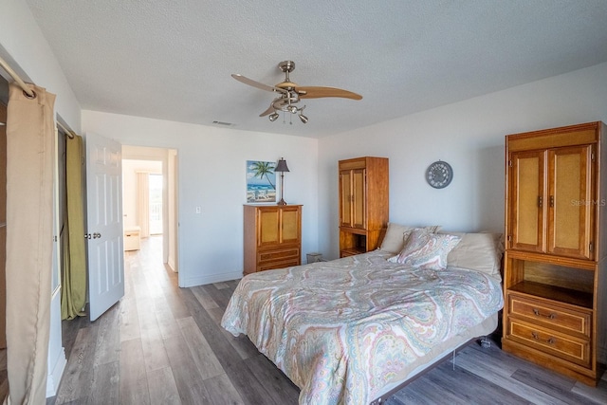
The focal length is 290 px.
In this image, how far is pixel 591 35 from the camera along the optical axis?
1.96m

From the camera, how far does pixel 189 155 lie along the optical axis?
4348mm

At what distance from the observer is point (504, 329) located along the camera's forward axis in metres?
2.58

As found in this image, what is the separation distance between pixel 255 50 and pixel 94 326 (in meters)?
3.16

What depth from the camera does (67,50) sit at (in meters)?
2.13

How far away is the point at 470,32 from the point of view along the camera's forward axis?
1.91 meters

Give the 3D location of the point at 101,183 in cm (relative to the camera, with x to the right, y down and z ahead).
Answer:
(-233, -22, 338)

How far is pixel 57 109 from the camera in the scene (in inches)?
92.1

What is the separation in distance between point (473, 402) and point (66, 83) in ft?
13.6

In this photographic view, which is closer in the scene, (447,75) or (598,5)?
(598,5)

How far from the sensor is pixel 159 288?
168 inches

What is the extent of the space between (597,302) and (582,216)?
0.64 meters

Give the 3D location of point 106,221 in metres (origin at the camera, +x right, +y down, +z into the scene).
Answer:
(-2.35, 0.23, 3.51)

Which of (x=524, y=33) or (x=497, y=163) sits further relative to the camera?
(x=497, y=163)

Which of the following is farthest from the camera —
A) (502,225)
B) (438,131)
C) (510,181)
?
(438,131)

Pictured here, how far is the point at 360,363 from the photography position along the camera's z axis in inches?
59.4

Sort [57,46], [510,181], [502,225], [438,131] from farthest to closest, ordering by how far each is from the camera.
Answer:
[438,131], [502,225], [510,181], [57,46]

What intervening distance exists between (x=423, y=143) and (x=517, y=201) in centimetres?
147

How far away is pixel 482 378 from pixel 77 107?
15.4 feet

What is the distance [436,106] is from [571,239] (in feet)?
6.51

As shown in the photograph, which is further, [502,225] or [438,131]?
[438,131]

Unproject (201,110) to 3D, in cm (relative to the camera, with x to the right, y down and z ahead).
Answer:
(-125, -113, 362)

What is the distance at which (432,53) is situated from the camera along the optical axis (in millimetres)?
2184
